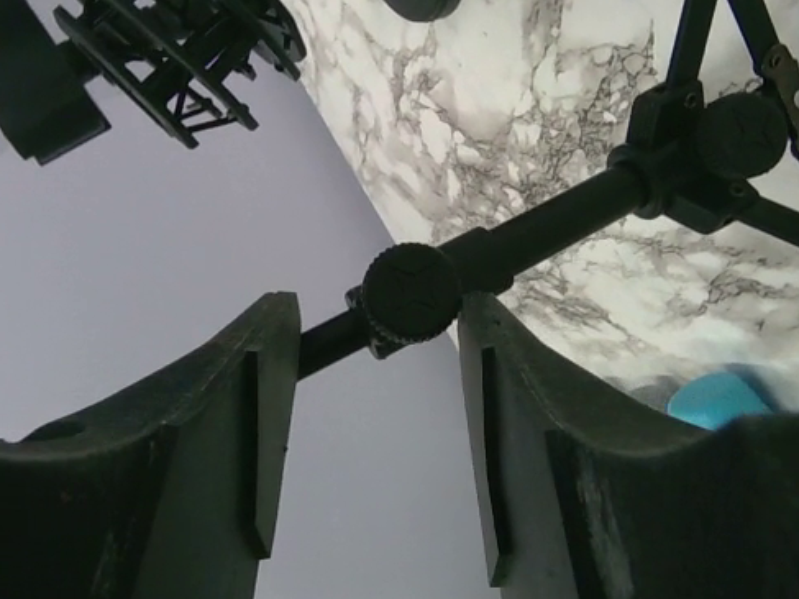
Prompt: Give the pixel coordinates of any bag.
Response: No bag in view, so I can't say.

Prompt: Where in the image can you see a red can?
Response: The camera can't see the red can from here.

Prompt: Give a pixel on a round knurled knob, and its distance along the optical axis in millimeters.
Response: (410,294), 142 millimetres

